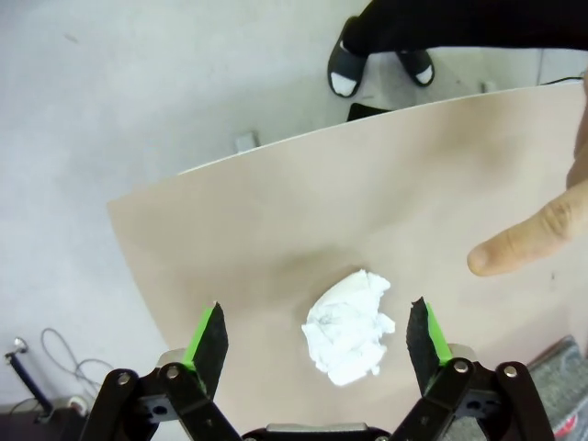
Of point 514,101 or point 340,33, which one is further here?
point 340,33

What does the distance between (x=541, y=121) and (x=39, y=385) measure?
6.116 ft

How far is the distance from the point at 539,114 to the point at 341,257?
195mm

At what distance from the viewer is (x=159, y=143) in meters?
0.980

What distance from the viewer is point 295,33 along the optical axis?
0.965m

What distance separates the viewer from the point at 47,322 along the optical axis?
104.5 cm

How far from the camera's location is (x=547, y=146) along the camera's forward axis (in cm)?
21.0

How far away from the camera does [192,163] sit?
1.012m

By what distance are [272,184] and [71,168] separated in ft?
3.558

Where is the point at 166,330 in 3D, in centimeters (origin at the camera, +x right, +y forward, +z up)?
(-8.2, 19.2, -6.6)

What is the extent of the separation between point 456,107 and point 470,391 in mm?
172

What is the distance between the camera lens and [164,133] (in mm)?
975

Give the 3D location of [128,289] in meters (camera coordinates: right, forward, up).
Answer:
(-0.605, 1.072, -0.232)

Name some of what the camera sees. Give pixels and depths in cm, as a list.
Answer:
- paper wad (351,324): 17.4 cm

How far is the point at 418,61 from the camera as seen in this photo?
3.293ft

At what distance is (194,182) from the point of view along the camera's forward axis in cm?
17.4

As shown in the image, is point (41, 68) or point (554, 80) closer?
point (41, 68)

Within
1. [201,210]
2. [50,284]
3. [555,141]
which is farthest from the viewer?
[50,284]
